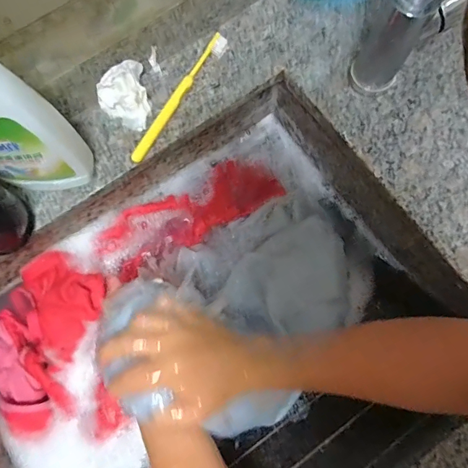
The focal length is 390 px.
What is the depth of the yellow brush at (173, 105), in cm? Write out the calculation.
Opposite edges: (223, 36), (133, 162)
True size across the line of sight ≈ 17.4 cm
Size in pixels = √((223 − 133)² + (162 − 36)²) = 155 px
Distance from the camera = focal length × true size / size in pixels = 390 × 17.4 / 155 = 43.8 cm
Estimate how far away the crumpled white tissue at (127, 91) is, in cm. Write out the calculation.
Opposite edges: (131, 59), (132, 130)
True size across the line of sight ≈ 7.7 cm
Size in pixels = √((132 − 131)² + (130 − 59)²) = 71 px
Distance from the camera = focal length × true size / size in pixels = 390 × 7.7 / 71 = 42.3 cm
